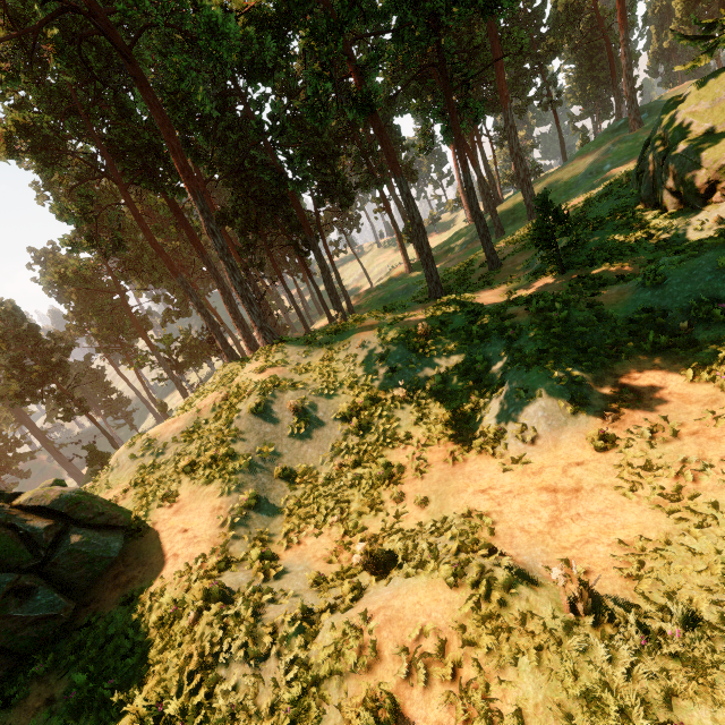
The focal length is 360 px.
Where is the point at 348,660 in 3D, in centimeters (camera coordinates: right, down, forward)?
(-22, 458, 557)

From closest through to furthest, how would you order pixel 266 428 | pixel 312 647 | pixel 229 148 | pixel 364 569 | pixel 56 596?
pixel 312 647 → pixel 364 569 → pixel 56 596 → pixel 266 428 → pixel 229 148

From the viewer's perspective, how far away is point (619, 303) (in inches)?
439

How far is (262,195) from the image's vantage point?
38938 millimetres

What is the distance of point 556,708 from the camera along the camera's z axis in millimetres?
4062

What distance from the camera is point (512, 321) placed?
12727 millimetres

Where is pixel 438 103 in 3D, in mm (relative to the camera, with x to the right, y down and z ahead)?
(4548, -15397, 21562)

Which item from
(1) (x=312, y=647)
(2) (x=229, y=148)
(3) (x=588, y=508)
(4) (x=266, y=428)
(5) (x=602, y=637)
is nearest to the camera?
(5) (x=602, y=637)

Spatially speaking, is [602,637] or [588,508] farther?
[588,508]

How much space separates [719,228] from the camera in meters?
11.9

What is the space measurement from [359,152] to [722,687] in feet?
144

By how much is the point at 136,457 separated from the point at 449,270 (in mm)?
27617

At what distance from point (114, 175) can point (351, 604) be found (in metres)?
30.5

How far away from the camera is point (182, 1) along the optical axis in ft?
45.8

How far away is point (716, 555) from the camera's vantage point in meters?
5.06

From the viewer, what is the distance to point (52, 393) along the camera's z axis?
45.7m

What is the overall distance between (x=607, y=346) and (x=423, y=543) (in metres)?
7.39

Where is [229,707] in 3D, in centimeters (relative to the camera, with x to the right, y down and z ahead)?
(-217, 562, 591)

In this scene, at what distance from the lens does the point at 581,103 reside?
6744cm

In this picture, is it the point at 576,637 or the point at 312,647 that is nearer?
the point at 576,637

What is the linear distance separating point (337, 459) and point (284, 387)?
12.8ft

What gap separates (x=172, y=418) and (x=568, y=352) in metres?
15.5

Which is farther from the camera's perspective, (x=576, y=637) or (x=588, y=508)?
(x=588, y=508)
